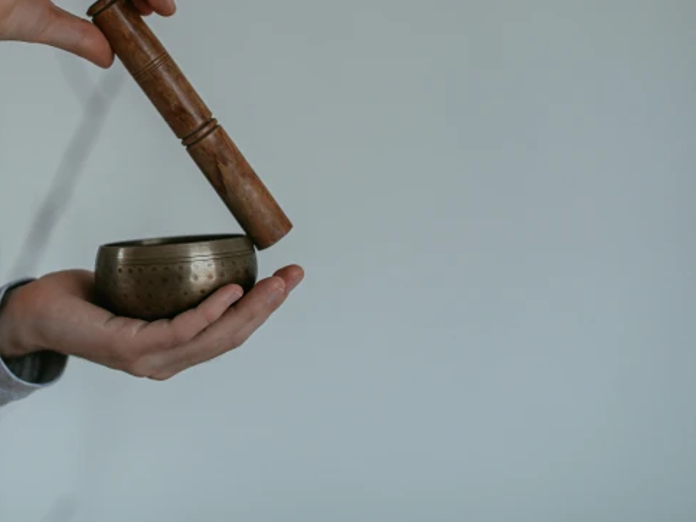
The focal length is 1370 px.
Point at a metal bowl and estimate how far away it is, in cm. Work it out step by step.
Position in the image: (170, 273)
Opposite edges: (97, 286), (255, 258)
Apparent size = √((255 − 97)² + (286 − 258)²) = 160 px
True size ≈ 11.5 cm
Depth = focal length × true size ÷ apparent size = 1370 × 11.5 ÷ 160 = 98.5 cm
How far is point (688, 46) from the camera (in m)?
1.411
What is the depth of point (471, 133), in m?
1.449
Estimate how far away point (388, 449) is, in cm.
146.1
